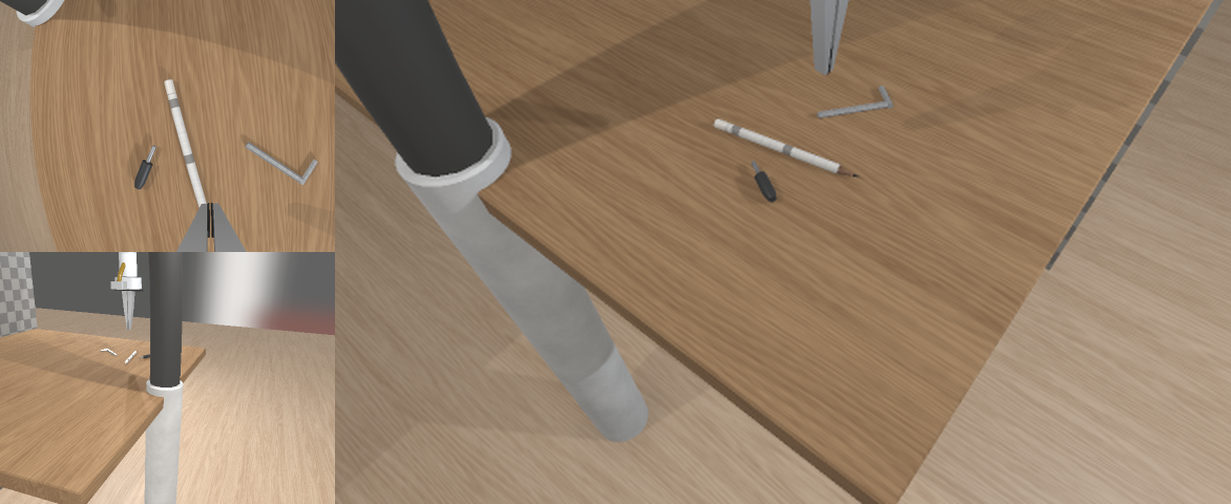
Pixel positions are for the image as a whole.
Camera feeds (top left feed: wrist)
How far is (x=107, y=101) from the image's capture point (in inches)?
9.03

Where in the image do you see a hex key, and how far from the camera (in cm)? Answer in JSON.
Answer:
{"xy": [281, 165], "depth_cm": 18.9}

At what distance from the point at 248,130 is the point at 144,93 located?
0.109m

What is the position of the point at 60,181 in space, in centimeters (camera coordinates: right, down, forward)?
(-13.0, 6.7, 24.6)

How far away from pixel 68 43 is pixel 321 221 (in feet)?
1.161

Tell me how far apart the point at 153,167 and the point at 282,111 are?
13.9 cm

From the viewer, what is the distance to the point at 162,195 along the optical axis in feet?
0.720

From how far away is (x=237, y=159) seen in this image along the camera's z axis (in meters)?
0.203

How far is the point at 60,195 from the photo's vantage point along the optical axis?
247 millimetres

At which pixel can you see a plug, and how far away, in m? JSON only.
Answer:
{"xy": [144, 170], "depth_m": 0.211}

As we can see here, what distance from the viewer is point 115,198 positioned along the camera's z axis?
0.756 feet

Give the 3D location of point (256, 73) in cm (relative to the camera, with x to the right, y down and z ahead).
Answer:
(8.4, -5.0, 19.8)

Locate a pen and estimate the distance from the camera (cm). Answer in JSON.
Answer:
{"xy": [184, 142], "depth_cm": 20.5}

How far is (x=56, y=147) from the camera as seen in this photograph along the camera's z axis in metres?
0.245

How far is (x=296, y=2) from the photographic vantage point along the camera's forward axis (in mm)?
185

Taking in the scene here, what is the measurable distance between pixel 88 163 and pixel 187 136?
116mm

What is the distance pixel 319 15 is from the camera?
7.08 inches
